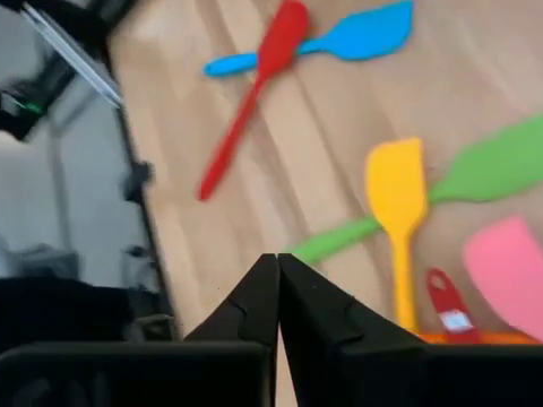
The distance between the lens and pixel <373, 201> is 28.0 cm.
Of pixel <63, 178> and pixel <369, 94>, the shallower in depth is pixel <369, 94>.
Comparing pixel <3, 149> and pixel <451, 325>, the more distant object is pixel <3, 149>.
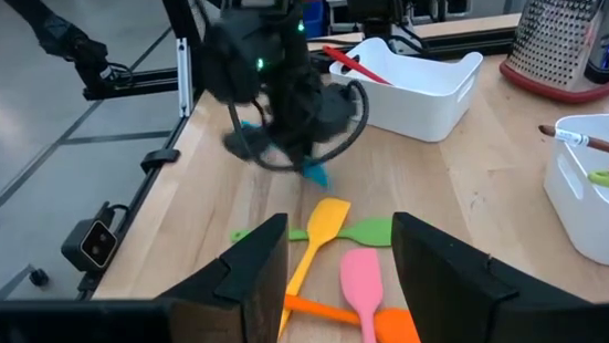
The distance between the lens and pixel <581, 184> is 33.2 cm.
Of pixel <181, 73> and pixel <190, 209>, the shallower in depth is pixel <190, 209>.
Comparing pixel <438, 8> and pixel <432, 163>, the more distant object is pixel <438, 8>.
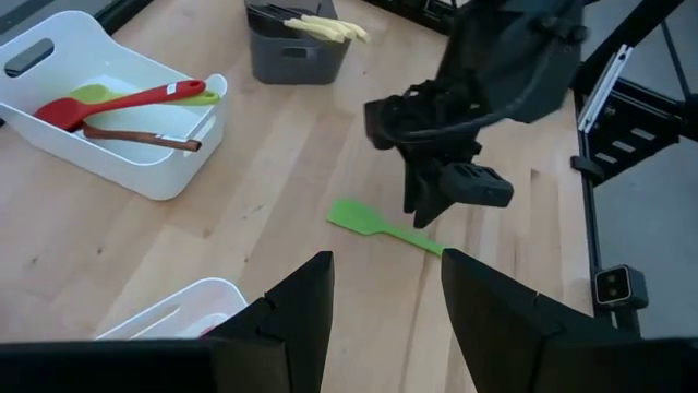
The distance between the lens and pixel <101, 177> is 36.9 cm.
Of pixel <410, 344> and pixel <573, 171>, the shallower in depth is pixel <410, 344>.
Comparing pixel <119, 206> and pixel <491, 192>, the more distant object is pixel <119, 206>.
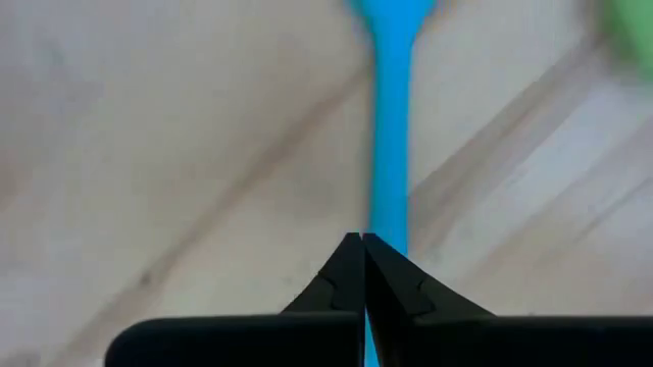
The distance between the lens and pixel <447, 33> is 9.8 cm.
